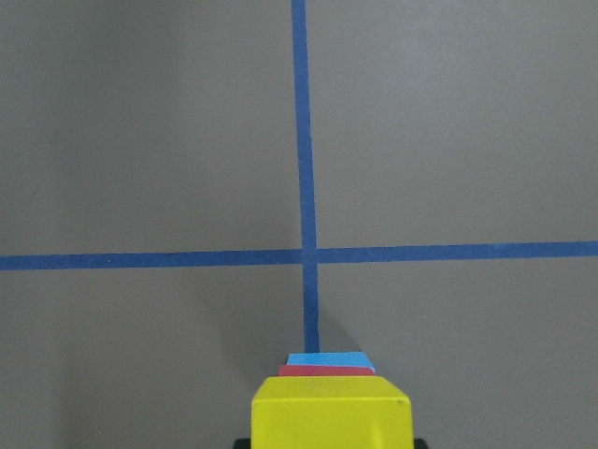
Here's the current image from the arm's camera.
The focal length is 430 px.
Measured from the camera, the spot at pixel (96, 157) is 305mm away.
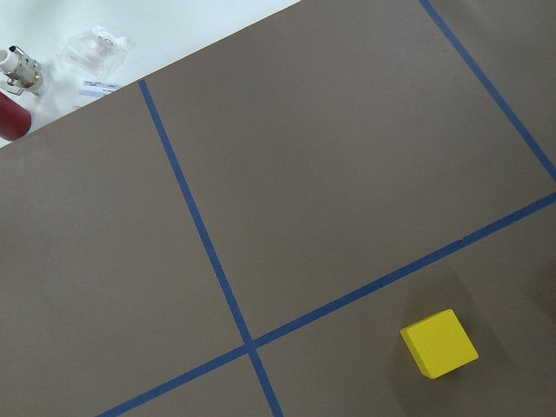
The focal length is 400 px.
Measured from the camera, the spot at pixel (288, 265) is 483mm away.
